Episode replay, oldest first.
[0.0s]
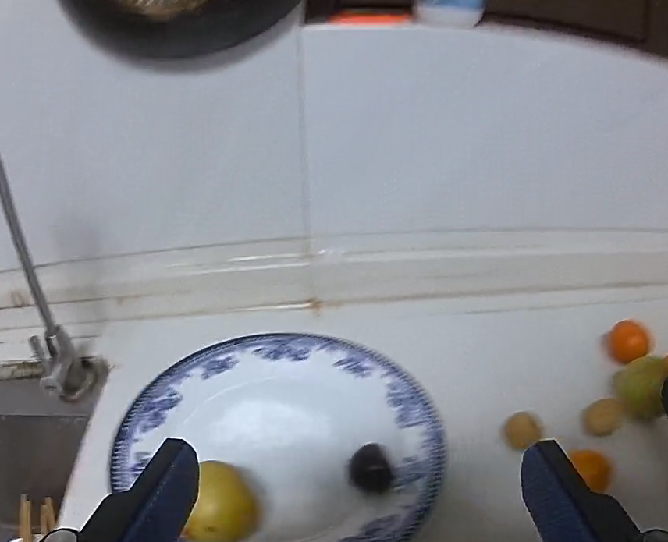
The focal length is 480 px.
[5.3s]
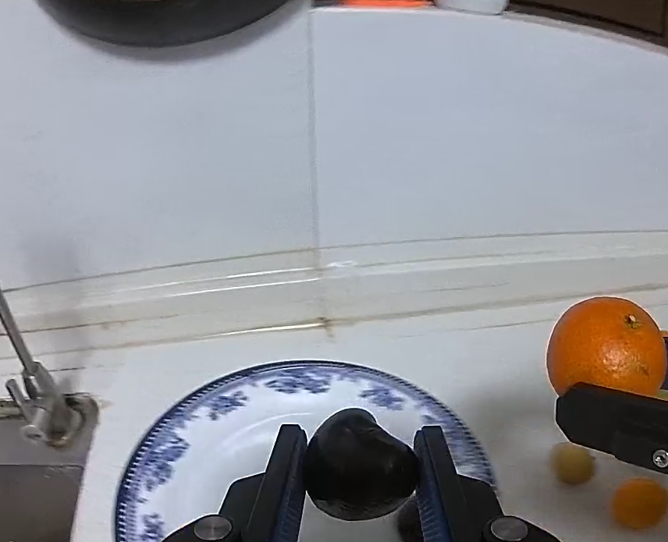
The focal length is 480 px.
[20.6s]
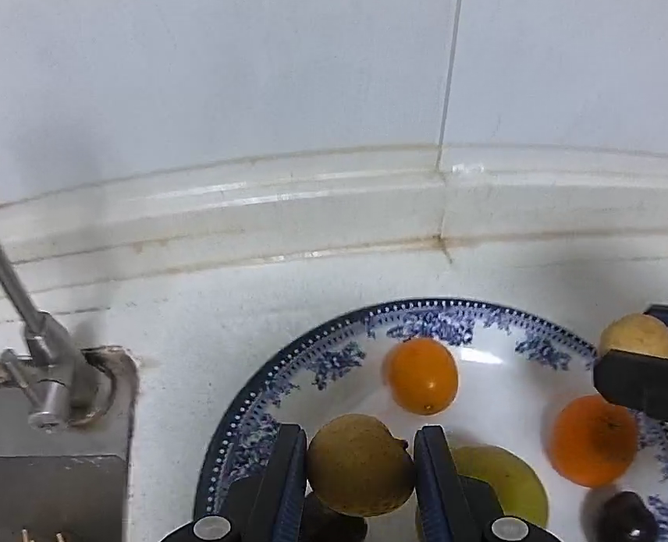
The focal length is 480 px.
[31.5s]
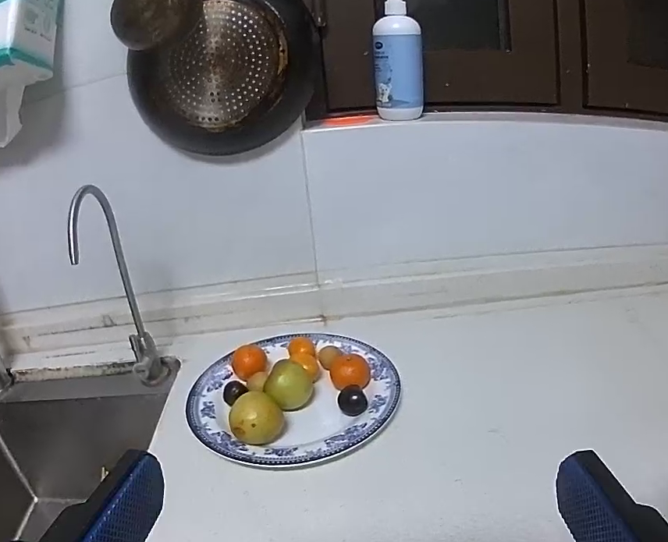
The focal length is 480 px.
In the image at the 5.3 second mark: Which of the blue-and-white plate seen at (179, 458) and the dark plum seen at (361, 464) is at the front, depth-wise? dark plum
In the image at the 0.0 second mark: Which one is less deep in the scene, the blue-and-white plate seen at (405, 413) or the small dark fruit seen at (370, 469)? small dark fruit
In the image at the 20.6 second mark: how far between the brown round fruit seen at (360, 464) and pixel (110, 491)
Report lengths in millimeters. 161
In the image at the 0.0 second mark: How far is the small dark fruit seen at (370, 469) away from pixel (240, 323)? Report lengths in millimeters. 207
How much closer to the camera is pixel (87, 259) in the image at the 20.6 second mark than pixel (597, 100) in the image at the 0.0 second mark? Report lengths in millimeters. 105
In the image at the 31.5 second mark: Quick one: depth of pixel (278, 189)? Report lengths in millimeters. 585
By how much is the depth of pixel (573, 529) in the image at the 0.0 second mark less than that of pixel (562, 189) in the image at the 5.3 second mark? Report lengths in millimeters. 305
